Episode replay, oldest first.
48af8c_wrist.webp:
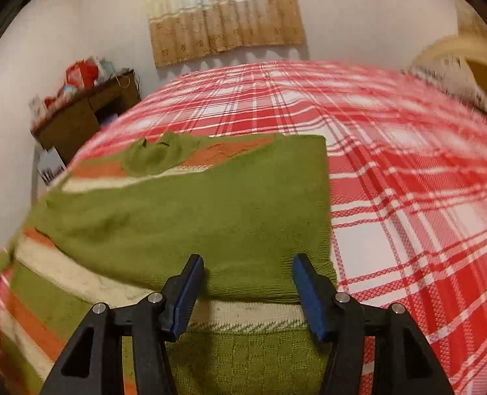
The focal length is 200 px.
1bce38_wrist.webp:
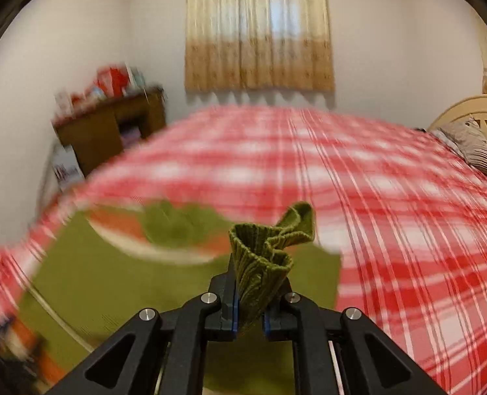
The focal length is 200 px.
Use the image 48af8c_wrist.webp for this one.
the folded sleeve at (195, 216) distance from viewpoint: 15 centimeters.
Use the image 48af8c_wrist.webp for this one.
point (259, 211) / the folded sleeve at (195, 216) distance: 5 centimeters.
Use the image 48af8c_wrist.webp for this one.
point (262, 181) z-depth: 16 centimeters.
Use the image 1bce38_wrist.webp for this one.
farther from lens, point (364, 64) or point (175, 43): Point (175, 43).
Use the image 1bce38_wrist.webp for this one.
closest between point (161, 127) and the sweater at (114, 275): The sweater at (114, 275).
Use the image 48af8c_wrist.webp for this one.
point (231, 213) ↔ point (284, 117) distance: 20 centimeters.
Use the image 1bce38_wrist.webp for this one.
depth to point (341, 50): 131 centimeters.
